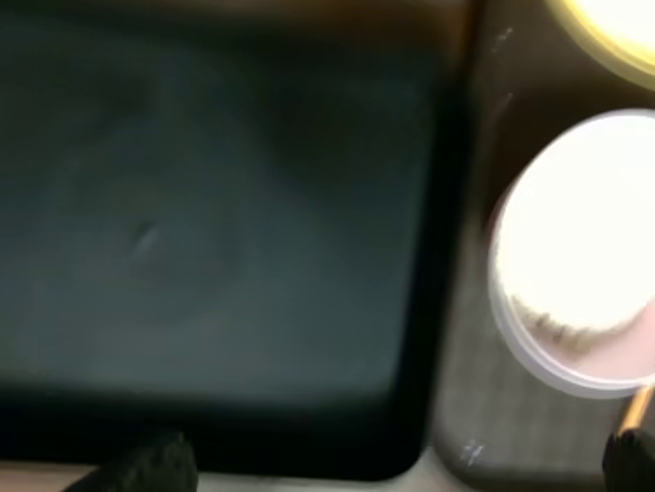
Is the spot at pixel (432, 190) nearer than 20 centimeters to the camera or not? Return JSON.

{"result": false}

Where in the image do you see a bowl, and how far from the camera (in centimetres)? Return JSON.

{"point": [624, 241], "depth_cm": 27.1}

Where in the image do you see a black tray, and how far from the camera (in centimetres)? Return JSON.

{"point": [132, 220], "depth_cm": 26.5}

